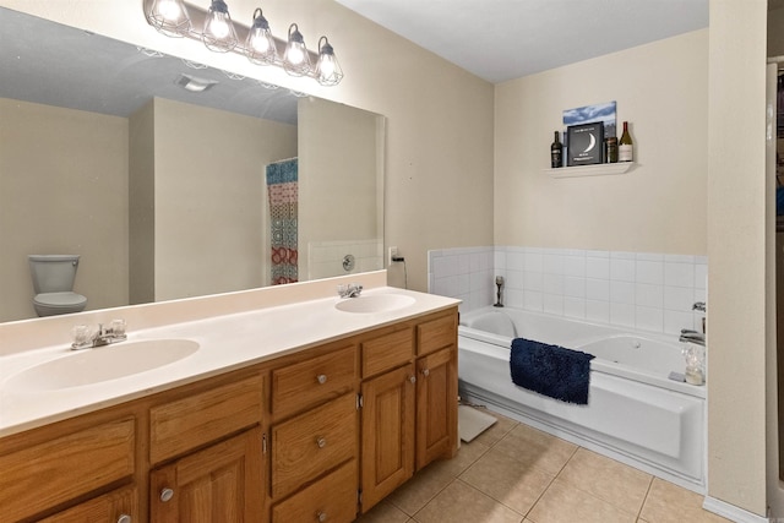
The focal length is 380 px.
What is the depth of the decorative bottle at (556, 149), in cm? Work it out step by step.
Edges: (556, 130), (556, 168)
Real span ≈ 28.9 cm
Span in the image = 168 − 130 = 38 px
Distance = focal length × real span ÷ span in the image = 380 × 28.9 ÷ 38 = 289.0 cm
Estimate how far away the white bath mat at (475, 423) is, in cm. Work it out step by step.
Edges: (458, 420), (497, 420)
Real span ≈ 24.3 cm
Span in the image = 497 − 458 = 39 px
Distance = focal length × real span ÷ span in the image = 380 × 24.3 ÷ 39 = 236.8 cm
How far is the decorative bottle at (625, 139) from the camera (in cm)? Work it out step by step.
Edges: (626, 121), (625, 162)
Real span ≈ 28.1 cm
Span in the image = √((626 − 625)² + (162 − 121)²) = 41 px
Distance = focal length × real span ÷ span in the image = 380 × 28.1 ÷ 41 = 260.4 cm
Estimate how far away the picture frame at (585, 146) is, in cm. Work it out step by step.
Edges: (585, 123), (585, 165)
Real span ≈ 30.7 cm
Span in the image = 165 − 123 = 42 px
Distance = focal length × real span ÷ span in the image = 380 × 30.7 ÷ 42 = 277.8 cm
